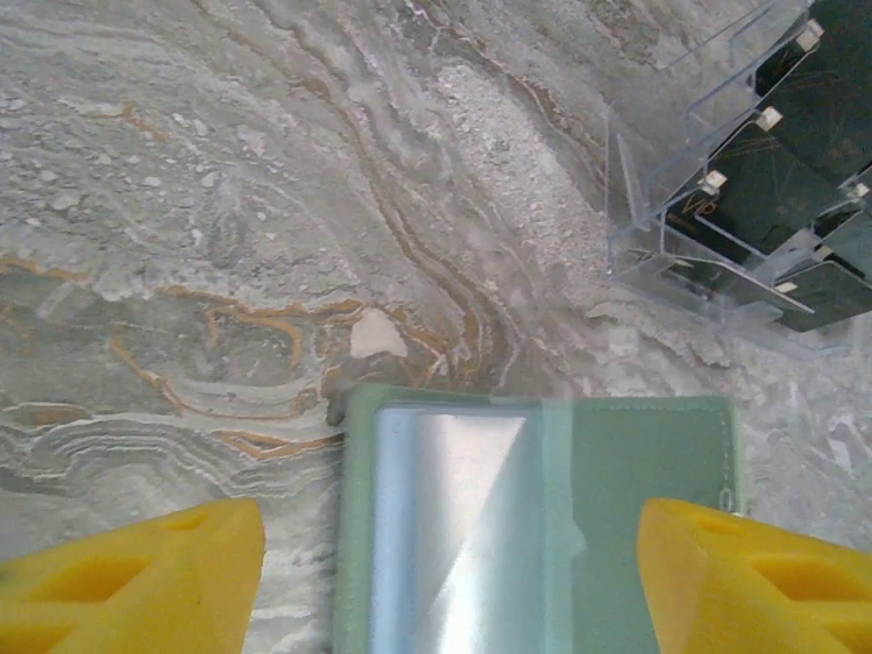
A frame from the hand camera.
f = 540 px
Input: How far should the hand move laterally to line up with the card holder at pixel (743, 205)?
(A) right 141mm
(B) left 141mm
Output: A
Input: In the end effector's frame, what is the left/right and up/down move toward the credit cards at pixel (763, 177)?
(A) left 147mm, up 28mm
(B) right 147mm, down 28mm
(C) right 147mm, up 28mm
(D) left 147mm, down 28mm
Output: C
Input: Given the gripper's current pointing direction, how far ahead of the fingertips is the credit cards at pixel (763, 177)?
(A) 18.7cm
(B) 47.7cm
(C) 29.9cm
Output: A
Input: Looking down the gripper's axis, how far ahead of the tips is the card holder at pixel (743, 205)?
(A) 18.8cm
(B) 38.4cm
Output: A
